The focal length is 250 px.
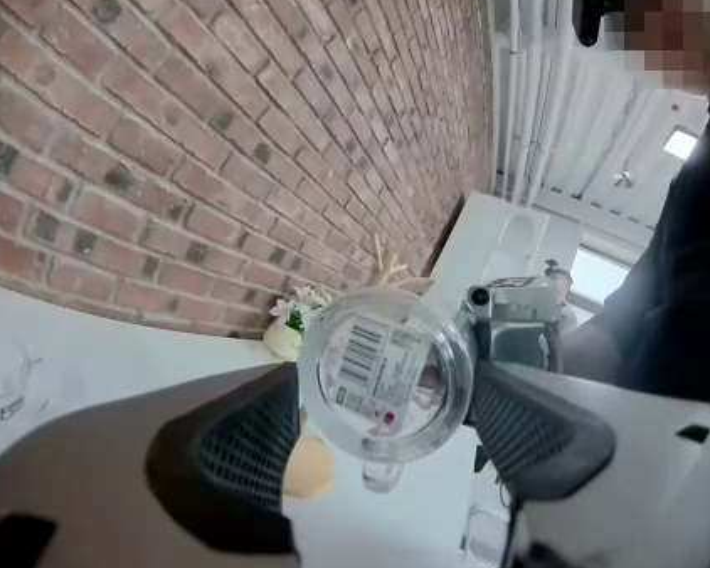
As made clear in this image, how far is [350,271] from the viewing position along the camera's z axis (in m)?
0.936

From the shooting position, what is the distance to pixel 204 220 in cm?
44.7

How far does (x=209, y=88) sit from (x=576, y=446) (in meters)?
0.541

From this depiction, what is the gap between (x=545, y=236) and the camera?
2385 mm

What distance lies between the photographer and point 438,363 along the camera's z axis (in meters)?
0.099

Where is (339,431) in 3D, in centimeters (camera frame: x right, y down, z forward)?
(-0.8, 6.5, 10.8)

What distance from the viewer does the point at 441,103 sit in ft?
2.871

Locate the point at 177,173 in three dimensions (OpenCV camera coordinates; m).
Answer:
(-0.305, -0.173, 0.366)

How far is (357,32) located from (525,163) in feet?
6.752

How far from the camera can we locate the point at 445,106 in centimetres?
90.8

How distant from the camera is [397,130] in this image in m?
0.754

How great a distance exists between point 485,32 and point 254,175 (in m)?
1.495

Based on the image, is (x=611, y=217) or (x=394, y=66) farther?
(x=611, y=217)

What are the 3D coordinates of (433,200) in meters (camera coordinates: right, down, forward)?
(0.416, -0.444, 1.266)

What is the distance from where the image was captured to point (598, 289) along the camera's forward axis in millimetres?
2301

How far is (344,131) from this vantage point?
59.1 centimetres

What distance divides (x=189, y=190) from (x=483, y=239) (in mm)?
1552

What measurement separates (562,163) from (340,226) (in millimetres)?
2652

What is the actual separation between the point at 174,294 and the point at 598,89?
2.541 m

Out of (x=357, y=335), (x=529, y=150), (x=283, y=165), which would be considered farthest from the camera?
(x=529, y=150)

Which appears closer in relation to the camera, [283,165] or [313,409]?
[313,409]

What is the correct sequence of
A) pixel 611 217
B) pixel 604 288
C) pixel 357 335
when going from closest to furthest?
pixel 357 335 < pixel 611 217 < pixel 604 288

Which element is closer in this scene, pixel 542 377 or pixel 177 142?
pixel 542 377
